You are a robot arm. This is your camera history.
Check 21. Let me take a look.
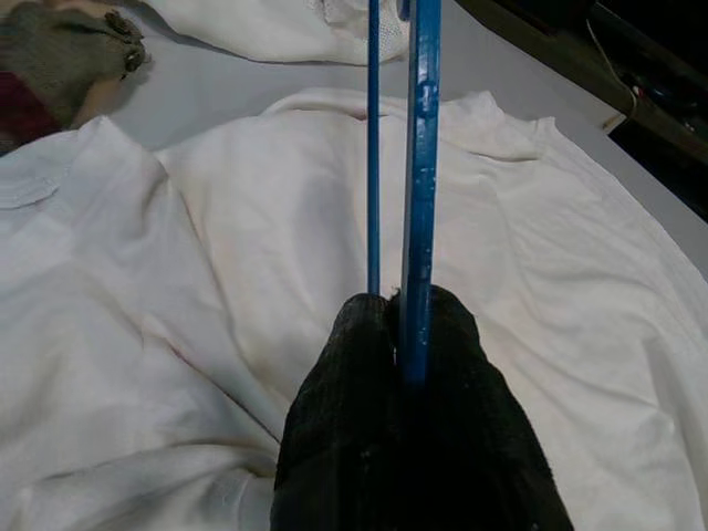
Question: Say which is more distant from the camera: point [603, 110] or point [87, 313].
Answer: point [603, 110]

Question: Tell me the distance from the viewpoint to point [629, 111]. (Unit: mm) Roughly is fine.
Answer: 1175

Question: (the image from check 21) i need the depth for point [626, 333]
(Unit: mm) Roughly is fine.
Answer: 299

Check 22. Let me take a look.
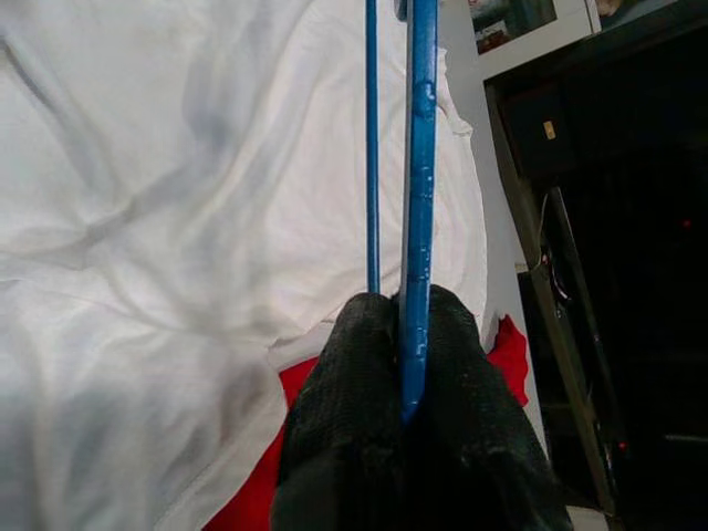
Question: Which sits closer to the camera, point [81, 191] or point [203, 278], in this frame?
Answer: point [81, 191]

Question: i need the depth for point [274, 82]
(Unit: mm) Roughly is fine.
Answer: 265

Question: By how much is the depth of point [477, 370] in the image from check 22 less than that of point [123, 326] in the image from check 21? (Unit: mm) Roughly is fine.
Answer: 82

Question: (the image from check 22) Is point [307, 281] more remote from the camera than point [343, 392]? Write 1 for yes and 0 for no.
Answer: 1

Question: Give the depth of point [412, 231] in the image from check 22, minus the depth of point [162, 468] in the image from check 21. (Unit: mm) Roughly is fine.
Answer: -65

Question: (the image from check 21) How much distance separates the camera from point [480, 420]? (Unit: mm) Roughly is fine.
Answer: 61

